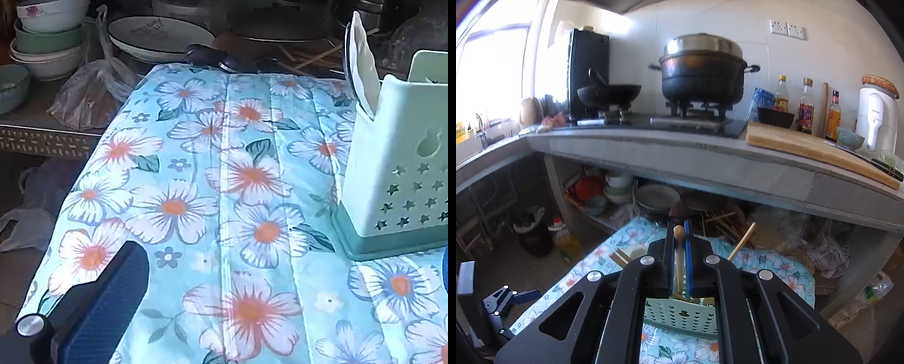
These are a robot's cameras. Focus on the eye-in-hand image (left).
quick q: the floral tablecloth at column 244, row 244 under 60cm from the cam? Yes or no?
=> Yes.
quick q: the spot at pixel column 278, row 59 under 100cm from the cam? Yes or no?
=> Yes.
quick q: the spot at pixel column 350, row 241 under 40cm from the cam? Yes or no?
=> Yes.
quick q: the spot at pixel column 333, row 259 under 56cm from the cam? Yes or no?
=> Yes.
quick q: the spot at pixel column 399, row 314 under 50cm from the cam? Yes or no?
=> Yes.
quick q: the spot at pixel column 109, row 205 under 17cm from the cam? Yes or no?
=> No.
